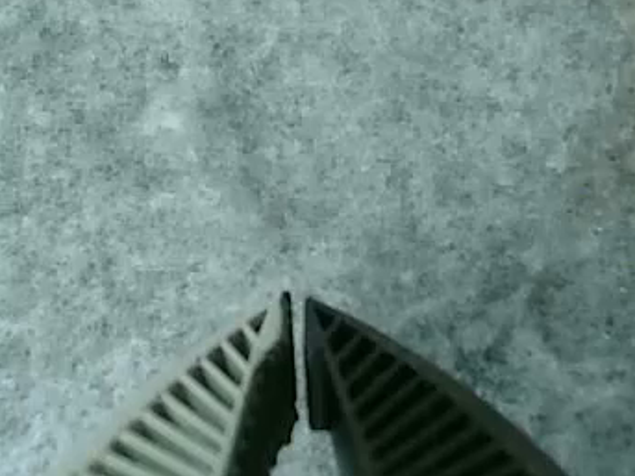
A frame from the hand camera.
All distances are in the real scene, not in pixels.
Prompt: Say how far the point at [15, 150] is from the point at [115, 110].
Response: 0.022 metres.

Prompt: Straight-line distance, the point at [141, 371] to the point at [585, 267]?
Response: 0.082 metres.

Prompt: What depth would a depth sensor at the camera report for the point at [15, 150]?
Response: 0.171 metres.

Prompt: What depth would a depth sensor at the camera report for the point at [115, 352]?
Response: 0.159 metres.

